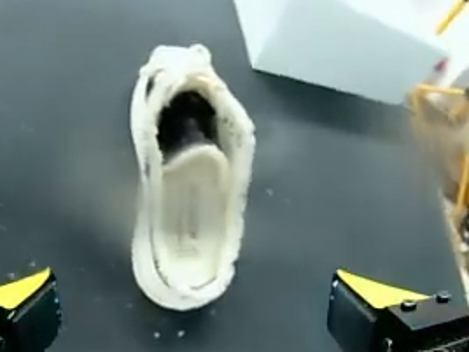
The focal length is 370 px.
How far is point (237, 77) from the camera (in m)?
0.474
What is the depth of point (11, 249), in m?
0.268
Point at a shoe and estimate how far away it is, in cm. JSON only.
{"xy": [191, 174], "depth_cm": 29.8}
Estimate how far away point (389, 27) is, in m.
0.432
